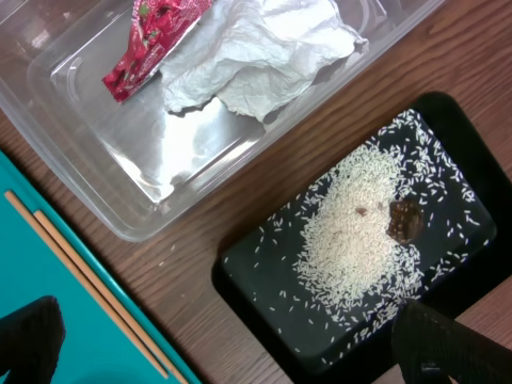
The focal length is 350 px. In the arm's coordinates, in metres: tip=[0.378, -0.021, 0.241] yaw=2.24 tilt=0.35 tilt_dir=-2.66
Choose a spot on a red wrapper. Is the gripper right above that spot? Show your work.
Red wrapper: at (163, 17)
Going straight down, the gripper lands at: (209, 204)
Gap right in the picture: about -0.040 m
Gap up in the picture: about 0.160 m
Picture right, in the arm's axes = (cos(yaw), sin(yaw)) = (cos(2.24), sin(2.24)) = (-0.620, 0.784)
Picture up, in the arm's axes = (-sin(yaw), cos(yaw)) = (-0.784, -0.620)
Move = gap right * picture right + gap up * picture up = -0.040 * (-0.620, 0.784) + 0.160 * (-0.784, -0.620) = (-0.101, -0.131) m
Target = tip + move = (0.378, -0.021) + (-0.101, -0.131) = (0.277, -0.152) m
Distance to move = sqrt((-0.101)^2 + (-0.131)^2) = 0.165 m
Lined up (within 0.02 m)? 0.165 >= 0.02, so no
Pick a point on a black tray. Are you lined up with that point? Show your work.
Black tray: at (496, 260)
Going straight down, the gripper lands at: (209, 204)
Gap right in the picture: about 0.288 m
Gap up in the picture: about -0.055 m
Picture right, in the arm's axes = (cos(yaw), sin(yaw)) = (cos(2.24), sin(2.24)) = (-0.620, 0.784)
Picture up, in the arm's axes = (-sin(yaw), cos(yaw)) = (-0.784, -0.620)
Move = gap right * picture right + gap up * picture up = 0.288 * (-0.620, 0.784) + (-0.055) * (-0.784, -0.620) = (-0.135, 0.260) m
Target = tip + move = (0.378, -0.021) + (-0.135, 0.260) = (0.243, 0.239) m
Distance to move = sqrt((-0.135)^2 + 0.260^2) = 0.293 m
Lined up (within 0.02 m)? 0.293 >= 0.02, so no
